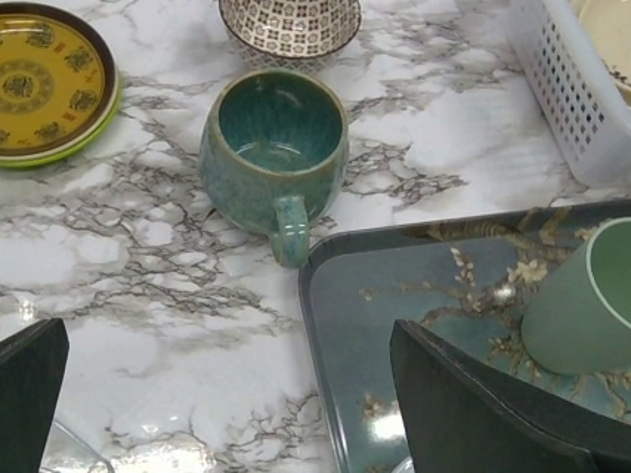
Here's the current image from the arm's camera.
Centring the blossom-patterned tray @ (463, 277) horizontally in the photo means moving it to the left.
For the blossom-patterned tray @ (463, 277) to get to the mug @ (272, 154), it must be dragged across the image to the left.
